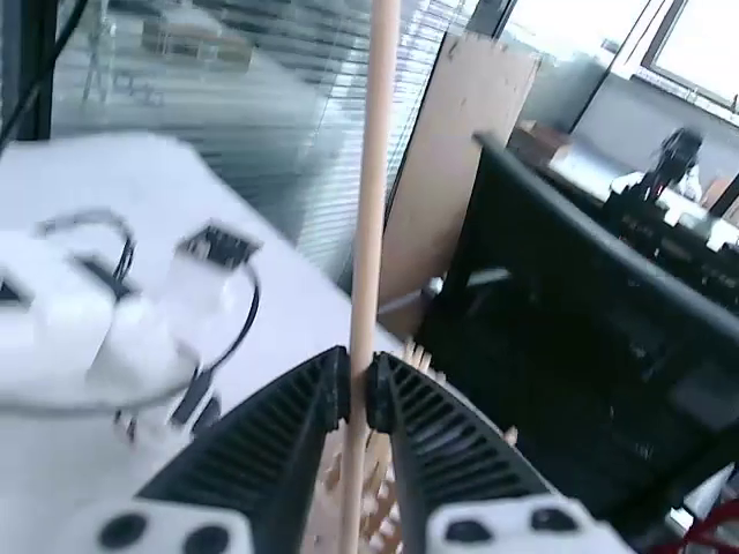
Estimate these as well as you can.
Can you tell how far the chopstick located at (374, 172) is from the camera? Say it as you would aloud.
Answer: Five inches.
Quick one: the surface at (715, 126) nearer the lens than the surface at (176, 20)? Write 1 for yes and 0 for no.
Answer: 0
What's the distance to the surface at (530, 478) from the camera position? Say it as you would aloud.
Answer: Three inches.
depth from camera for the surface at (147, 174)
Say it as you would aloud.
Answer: Twenty-six inches.
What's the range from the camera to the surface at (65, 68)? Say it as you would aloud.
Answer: Twenty-seven inches.
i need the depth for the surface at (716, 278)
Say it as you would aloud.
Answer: Forty-nine inches.
